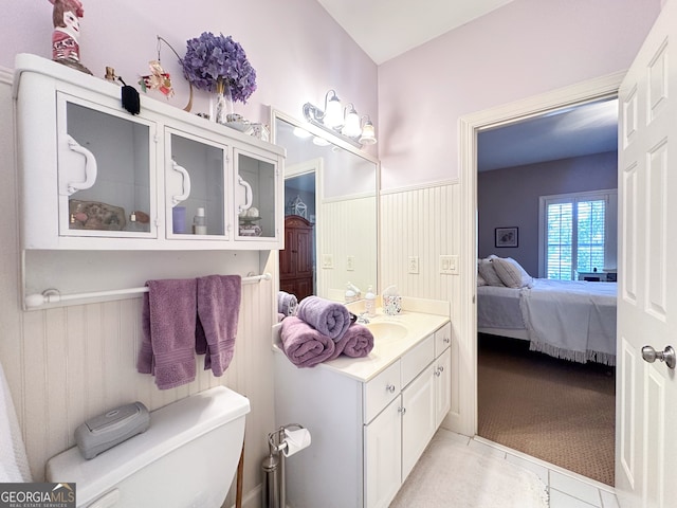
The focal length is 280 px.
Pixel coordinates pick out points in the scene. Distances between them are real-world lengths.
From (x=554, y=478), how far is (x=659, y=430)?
33.4 inches

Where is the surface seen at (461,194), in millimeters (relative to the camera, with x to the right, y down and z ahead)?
(777, -377, 1790)

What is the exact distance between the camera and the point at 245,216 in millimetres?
1063

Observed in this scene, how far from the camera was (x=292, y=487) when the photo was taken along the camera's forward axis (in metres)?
1.31

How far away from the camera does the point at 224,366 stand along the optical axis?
100 centimetres

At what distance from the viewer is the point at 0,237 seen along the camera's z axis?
28.1 inches

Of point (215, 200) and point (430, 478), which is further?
point (430, 478)

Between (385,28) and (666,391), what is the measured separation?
2209 millimetres

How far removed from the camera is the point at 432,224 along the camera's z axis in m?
1.92

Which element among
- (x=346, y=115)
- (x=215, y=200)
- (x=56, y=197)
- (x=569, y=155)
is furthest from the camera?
(x=569, y=155)

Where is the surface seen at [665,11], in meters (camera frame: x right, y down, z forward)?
(1.04, -0.77, 0.90)

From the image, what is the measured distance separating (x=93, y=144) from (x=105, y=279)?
39cm

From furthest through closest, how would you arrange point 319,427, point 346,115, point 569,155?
1. point 569,155
2. point 346,115
3. point 319,427

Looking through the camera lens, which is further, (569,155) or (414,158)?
(569,155)

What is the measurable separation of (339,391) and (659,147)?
140 cm

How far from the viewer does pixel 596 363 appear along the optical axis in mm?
2883

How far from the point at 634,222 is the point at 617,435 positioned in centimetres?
105

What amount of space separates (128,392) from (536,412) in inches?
100

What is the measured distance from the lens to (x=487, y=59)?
5.67 ft

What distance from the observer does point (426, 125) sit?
1945 millimetres

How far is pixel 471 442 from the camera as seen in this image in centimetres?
179

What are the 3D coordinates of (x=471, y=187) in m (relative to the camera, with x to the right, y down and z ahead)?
(0.83, -0.41, 1.77)

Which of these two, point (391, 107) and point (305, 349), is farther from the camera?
point (391, 107)
